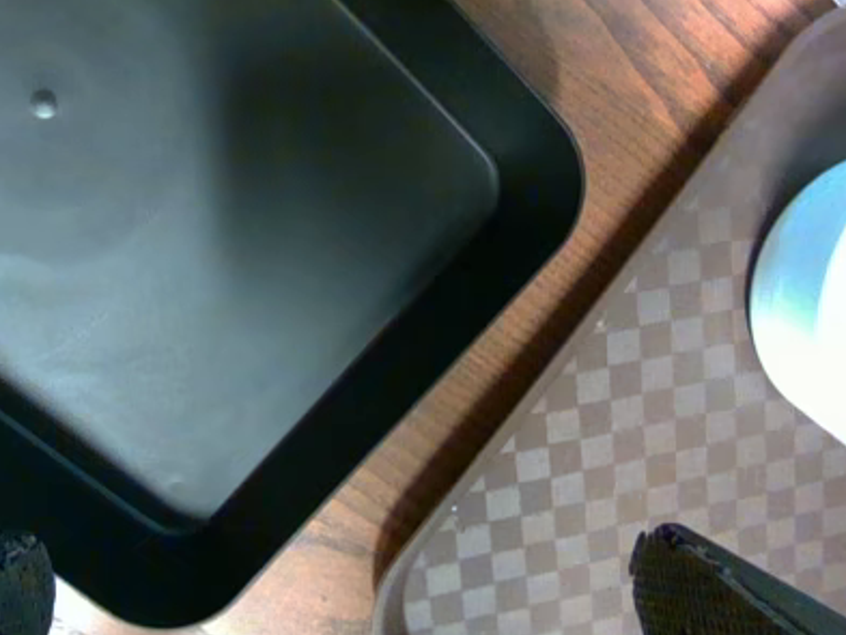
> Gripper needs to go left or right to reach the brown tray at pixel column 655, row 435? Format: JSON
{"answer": "right"}
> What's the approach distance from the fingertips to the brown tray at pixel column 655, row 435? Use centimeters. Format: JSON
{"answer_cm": 14.2}
